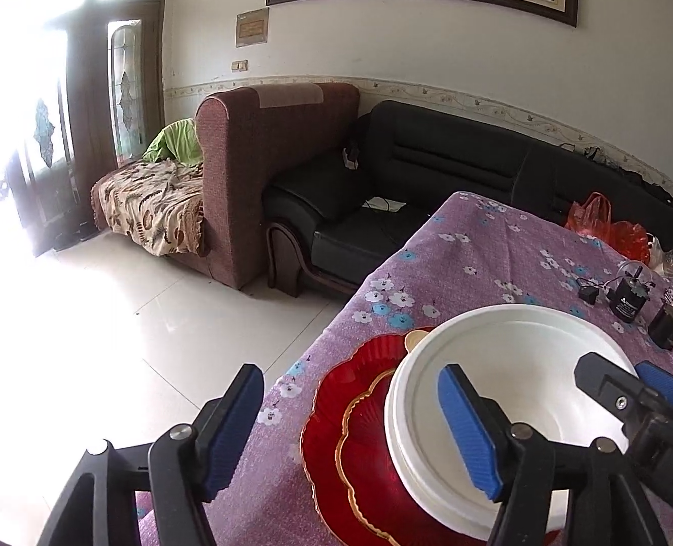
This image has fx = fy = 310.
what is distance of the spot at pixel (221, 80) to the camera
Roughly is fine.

2.07 metres

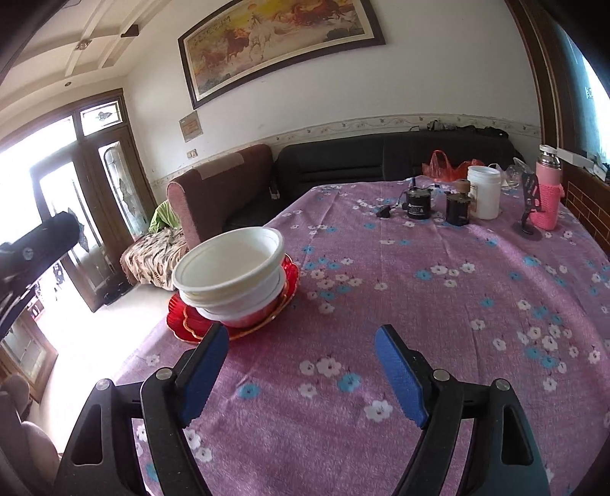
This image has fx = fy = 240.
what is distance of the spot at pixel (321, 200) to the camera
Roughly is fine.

0.69 metres

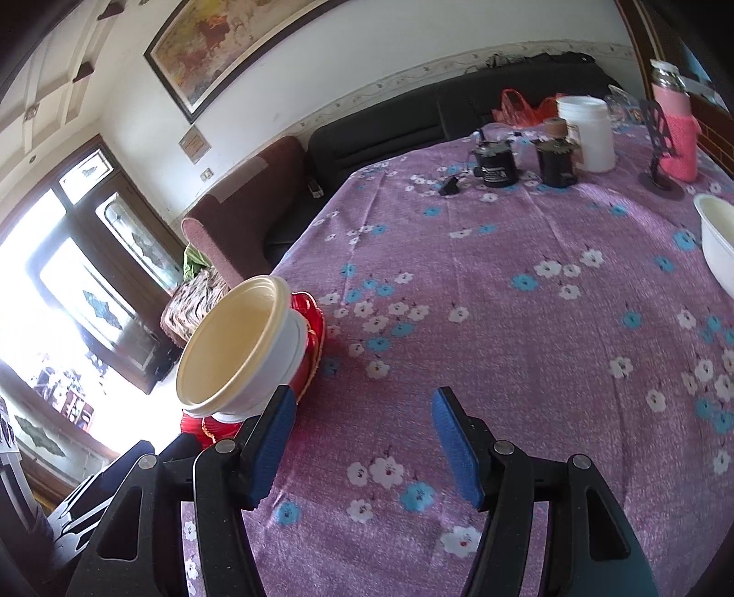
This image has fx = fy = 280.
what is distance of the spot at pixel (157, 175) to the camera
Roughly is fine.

2.12 metres

